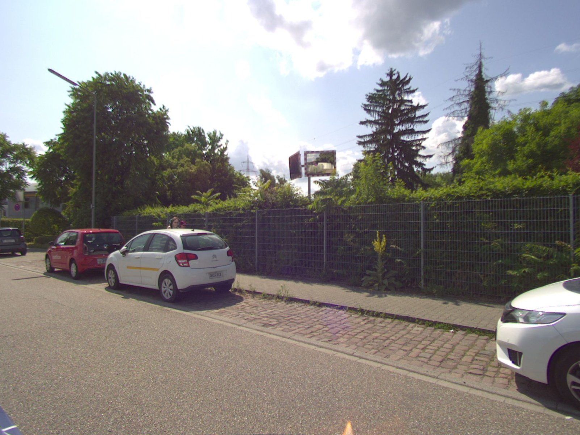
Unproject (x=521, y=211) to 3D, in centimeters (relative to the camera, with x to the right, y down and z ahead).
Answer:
(452, -11, 741)

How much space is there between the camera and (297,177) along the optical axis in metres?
10.8

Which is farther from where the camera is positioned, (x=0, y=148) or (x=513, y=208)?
(x=0, y=148)

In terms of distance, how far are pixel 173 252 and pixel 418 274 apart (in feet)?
17.6

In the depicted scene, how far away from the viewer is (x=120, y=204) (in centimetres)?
2045

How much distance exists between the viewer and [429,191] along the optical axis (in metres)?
9.06

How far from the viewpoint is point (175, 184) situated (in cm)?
2652

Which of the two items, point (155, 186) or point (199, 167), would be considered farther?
point (199, 167)

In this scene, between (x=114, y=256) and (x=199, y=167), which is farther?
(x=199, y=167)

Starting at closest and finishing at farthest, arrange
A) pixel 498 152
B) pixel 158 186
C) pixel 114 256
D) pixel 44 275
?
1. pixel 114 256
2. pixel 44 275
3. pixel 498 152
4. pixel 158 186

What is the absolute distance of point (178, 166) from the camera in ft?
89.4

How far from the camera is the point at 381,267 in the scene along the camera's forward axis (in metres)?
8.61

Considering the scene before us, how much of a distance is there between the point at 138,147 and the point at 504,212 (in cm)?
2069

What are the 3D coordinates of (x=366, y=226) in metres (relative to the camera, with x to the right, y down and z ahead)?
(2.02, 0.23, 9.81)

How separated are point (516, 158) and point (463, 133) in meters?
15.5

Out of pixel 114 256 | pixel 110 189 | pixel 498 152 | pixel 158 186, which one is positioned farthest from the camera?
pixel 158 186

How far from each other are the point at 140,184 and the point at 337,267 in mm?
16490

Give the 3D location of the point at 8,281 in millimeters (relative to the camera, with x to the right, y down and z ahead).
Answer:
(-8169, 1810, 10018)

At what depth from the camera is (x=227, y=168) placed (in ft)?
98.0

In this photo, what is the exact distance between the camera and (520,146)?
1924cm

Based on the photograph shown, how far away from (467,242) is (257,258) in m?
5.76

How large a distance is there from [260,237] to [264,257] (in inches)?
25.1

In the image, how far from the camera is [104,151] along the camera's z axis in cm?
2120
